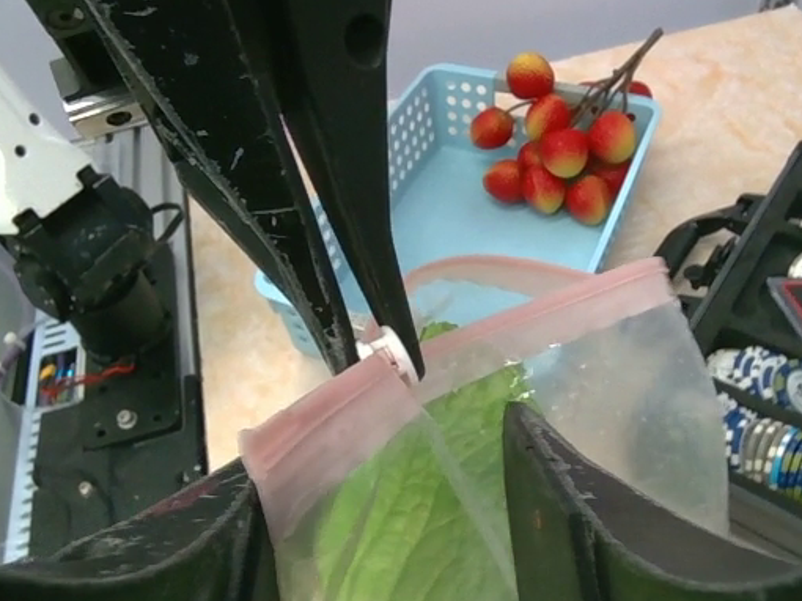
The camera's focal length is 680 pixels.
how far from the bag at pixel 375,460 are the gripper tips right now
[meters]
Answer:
roughly 0.017 m
